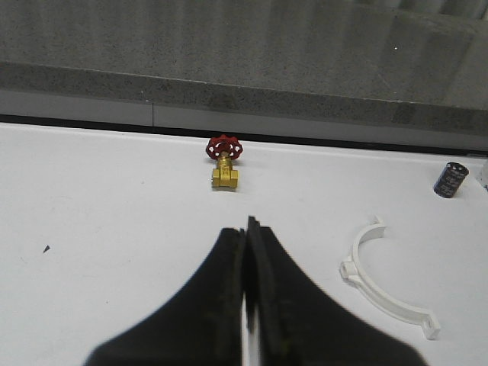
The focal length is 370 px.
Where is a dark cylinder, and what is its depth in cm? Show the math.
Pixel: (454, 171)
Edge pixels: (439, 195), (461, 164)
Size in the image = √((461 - 439)² + (195 - 164)²) = 38 px
Real size ≈ 5.3 cm
Depth = focal length · real size / size in the image = 370 · 5.3 / 38 = 51.6 cm
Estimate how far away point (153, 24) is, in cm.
69.2
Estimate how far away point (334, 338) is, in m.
0.062
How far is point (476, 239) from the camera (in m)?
0.481
